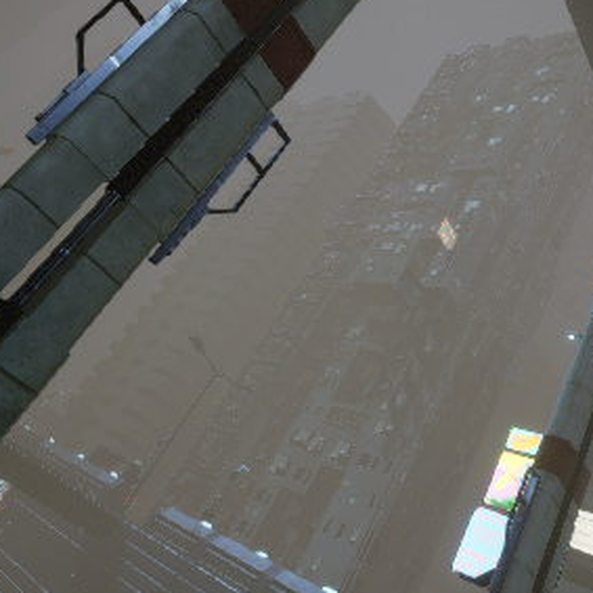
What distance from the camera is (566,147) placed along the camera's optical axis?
73360 mm

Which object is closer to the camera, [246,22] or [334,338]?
[246,22]

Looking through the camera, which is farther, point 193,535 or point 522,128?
point 522,128

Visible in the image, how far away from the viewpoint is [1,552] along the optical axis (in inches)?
2155

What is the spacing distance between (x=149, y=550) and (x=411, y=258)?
36548mm

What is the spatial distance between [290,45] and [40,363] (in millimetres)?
6465

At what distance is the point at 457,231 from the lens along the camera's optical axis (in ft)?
210

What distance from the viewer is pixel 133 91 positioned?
9434 millimetres

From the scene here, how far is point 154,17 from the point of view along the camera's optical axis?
986 cm

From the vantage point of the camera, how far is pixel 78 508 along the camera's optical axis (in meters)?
46.8

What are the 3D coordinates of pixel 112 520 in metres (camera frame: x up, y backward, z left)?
(-14.80, -48.39, 12.28)

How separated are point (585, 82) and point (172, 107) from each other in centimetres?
7726

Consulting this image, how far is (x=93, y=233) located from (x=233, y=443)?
58.9 metres

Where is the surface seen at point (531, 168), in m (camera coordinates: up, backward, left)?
(14.10, -70.18, -25.60)

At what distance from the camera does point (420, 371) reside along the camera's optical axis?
61.4 meters

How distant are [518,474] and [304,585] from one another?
841 inches

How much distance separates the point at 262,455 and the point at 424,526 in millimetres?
16346

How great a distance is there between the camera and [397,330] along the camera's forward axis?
67.0 metres

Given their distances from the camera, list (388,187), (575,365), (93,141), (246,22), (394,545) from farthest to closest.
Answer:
1. (388,187)
2. (394,545)
3. (575,365)
4. (246,22)
5. (93,141)

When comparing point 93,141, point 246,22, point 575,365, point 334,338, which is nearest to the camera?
point 93,141

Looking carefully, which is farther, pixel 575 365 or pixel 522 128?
pixel 522 128

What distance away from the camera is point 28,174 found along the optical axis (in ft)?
28.7

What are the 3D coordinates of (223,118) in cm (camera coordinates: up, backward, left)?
(287, -1049, 114)
